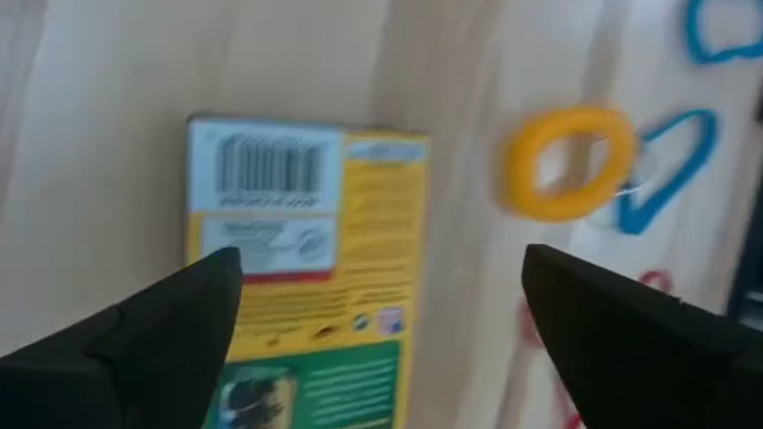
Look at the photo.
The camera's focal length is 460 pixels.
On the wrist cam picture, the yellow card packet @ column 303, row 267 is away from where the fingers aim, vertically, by 1.0 cm down.
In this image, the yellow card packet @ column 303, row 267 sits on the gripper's left.
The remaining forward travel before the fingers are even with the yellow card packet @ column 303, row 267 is 1.6 cm.
